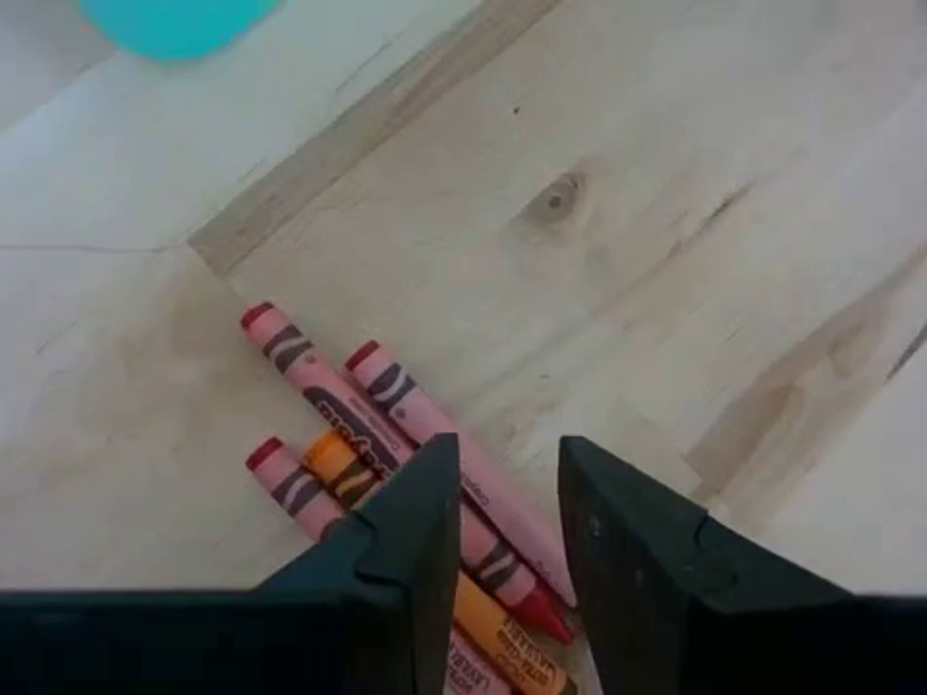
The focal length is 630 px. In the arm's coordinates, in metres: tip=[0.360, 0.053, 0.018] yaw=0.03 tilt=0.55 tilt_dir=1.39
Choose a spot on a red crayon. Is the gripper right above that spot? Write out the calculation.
Red crayon: pixel (508, 580)
Where the gripper would land: (491, 463)
Gap right in the picture ≈ 0.002 m
Gap up in the picture ≈ -0.022 m
Picture right, in the arm's axes = (cos(yaw), sin(yaw)) = (cos(0.03), sin(0.03)) = (1.000, 0.030)
Picture up, in the arm's axes = (-sin(yaw), cos(yaw)) = (-0.030, 1.000)
Move = gap right * picture right + gap up * picture up = 0.002 * (1.000, 0.030) + (-0.022) * (-0.030, 1.000) = (0.003, -0.022) m
New position = tip + move = (0.360, 0.053) + (0.003, -0.022) = (0.363, 0.031) m
Length of the move = sqrt(0.003^2 + (-0.022)^2) = 0.022 m
Lined up (within 0.02 m)? 0.022 >= 0.02, so no
